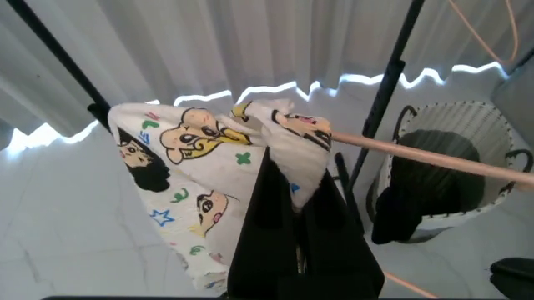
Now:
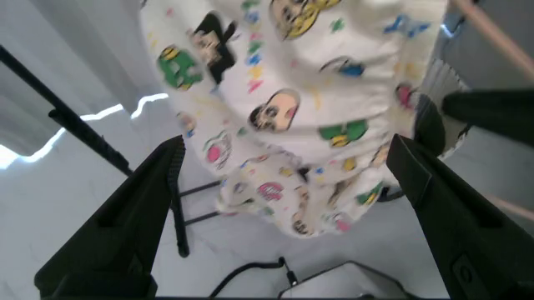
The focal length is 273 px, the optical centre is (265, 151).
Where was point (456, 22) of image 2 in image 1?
[515, 63]
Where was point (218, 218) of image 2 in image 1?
hidden
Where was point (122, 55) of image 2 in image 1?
[166, 56]
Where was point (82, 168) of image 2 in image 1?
[112, 157]
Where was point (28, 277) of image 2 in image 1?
[47, 252]
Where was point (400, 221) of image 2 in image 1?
[421, 267]
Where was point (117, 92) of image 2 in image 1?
[156, 90]
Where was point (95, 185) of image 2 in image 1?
[121, 175]
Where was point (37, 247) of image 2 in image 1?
[60, 225]
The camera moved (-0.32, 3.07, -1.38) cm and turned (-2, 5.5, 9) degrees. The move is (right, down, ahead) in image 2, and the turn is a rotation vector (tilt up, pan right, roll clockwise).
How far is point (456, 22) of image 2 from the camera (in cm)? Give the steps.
Match in image 1: (515, 63)
Lens distortion: small
With the camera's turn undone = (515, 63) rotated by (2, -5.5, -9) degrees = (458, 26)
Disparity in y = 26 - 22 = 4 px, too small to triangulate
Depth by eye: about 150.7 cm
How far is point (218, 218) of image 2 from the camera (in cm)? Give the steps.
Match in image 1: hidden, so can't triangulate
Depth by eye: about 119.4 cm
